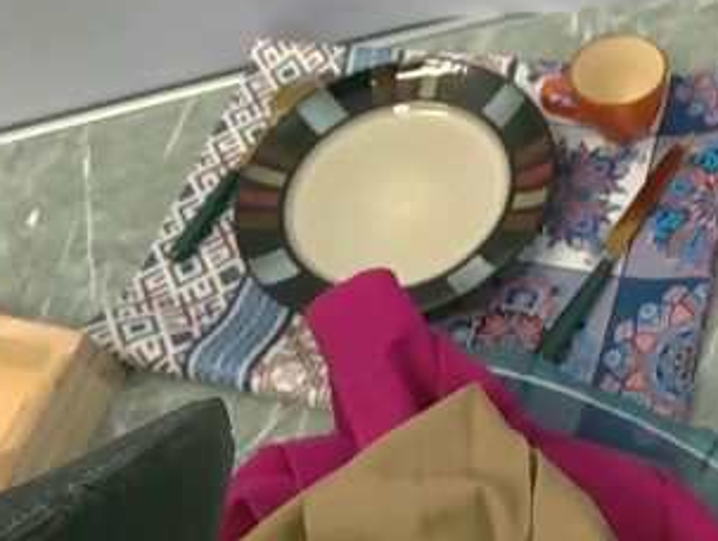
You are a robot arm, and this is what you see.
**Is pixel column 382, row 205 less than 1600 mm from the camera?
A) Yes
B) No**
A) Yes

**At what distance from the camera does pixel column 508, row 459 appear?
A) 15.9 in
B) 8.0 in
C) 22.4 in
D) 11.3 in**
A) 15.9 in

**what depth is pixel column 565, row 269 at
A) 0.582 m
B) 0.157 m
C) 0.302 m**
A) 0.582 m

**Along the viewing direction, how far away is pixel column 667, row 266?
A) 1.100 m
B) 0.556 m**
B) 0.556 m

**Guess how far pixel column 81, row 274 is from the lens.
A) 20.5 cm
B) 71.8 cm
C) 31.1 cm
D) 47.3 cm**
B) 71.8 cm

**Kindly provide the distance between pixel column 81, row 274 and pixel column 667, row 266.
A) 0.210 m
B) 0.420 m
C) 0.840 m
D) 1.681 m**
B) 0.420 m

